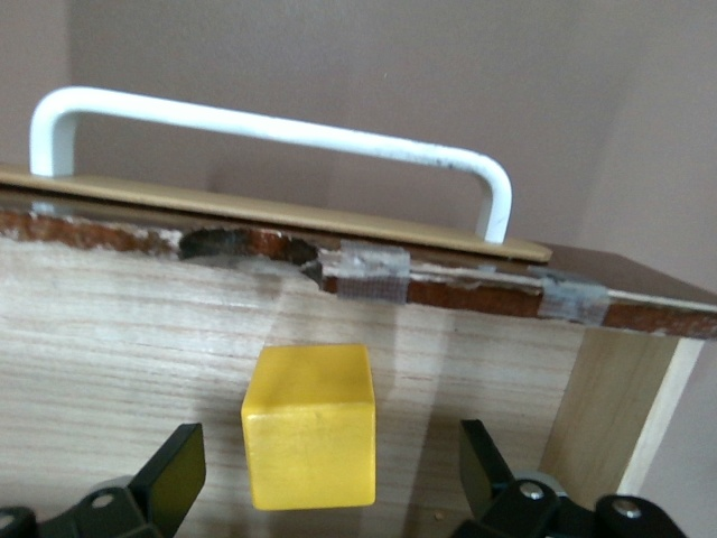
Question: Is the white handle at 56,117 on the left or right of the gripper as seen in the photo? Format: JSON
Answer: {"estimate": "left"}

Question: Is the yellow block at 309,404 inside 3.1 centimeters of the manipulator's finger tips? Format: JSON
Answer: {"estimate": true}

